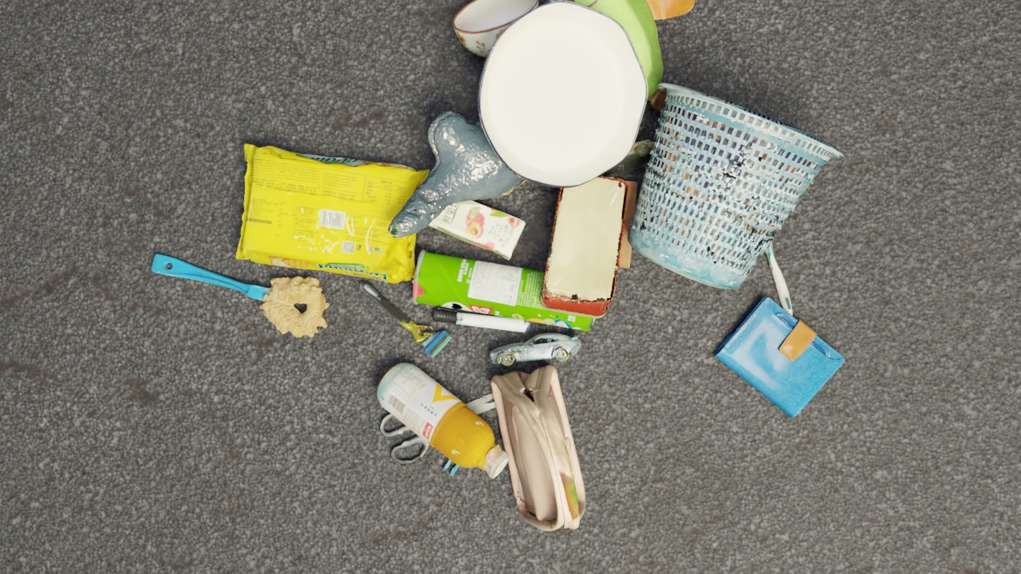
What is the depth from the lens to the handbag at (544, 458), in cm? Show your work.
Opposite edges: (523, 372), (557, 529)
Actual span parallel to the image plane ~ 19.0 cm
Span in the image = sqrt((557 - 523)**2 + (529 - 372)**2) = 161 px
Focal length ~ 730 px
Distance from the camera = focal length * actual span / span in the image = 730 * 19.0 / 161 = 86.1 cm
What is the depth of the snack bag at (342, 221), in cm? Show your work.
Opposite edges: (242, 214), (416, 238)
Actual span parallel to the image plane ~ 23.0 cm
Span in the image = sqrt((416 - 242)**2 + (238 - 214)**2) = 176 px
Distance from the camera = focal length * actual span / span in the image = 730 * 23.0 / 176 = 95.4 cm
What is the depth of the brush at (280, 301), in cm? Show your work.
Opposite edges: (152, 271), (326, 298)
Actual span parallel to the image plane ~ 23.6 cm
Span in the image = sqrt((326 - 152)**2 + (298 - 271)**2) = 176 px
Distance from the camera = focal length * actual span / span in the image = 730 * 23.6 / 176 = 97.9 cm
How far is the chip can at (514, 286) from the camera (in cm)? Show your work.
Opposite edges: (412, 286), (594, 317)
Actual span parallel to the image plane ~ 23.9 cm
Span in the image = sqrt((594 - 412)**2 + (317 - 286)**2) = 185 px
Distance from the camera = focal length * actual span / span in the image = 730 * 23.9 / 185 = 94.3 cm
